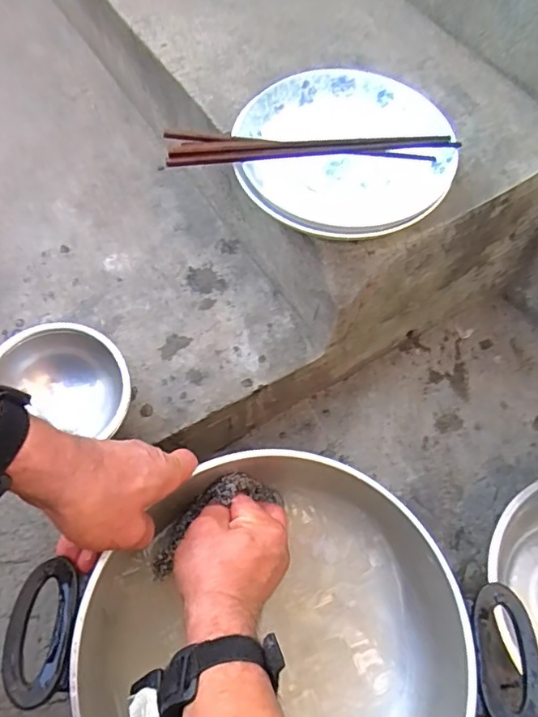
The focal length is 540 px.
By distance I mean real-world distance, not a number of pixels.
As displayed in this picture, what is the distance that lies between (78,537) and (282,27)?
61.0 cm

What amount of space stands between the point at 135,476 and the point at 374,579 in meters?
0.259

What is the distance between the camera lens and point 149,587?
471 mm

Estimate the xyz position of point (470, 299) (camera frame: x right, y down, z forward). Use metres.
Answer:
(0.281, -0.083, 0.750)

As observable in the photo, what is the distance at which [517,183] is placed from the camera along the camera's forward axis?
53.9 cm

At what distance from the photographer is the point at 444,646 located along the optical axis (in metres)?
0.462

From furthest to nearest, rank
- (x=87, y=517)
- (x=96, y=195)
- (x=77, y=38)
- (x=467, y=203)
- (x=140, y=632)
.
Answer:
(x=77, y=38) > (x=96, y=195) > (x=467, y=203) > (x=140, y=632) > (x=87, y=517)

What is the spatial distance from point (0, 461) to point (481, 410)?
579 mm

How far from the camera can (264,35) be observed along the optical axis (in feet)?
2.088

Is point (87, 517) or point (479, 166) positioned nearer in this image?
point (87, 517)

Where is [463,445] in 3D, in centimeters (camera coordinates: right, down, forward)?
(24.5, 10.9, 67.5)

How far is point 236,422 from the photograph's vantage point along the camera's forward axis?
0.618 m

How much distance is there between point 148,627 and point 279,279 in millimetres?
377

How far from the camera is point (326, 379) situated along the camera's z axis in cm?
67.2

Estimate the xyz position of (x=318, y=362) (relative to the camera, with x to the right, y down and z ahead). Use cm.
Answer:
(5.6, 0.5, 61.6)

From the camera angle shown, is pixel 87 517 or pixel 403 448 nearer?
pixel 87 517

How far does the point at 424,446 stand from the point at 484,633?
0.278 metres

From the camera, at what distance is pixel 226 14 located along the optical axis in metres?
0.654

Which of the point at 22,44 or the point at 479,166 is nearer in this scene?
the point at 479,166

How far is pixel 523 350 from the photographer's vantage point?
2.442ft

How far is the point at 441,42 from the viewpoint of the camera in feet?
2.092

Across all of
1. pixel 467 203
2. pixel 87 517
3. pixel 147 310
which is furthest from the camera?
pixel 147 310

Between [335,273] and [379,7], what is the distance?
399 mm
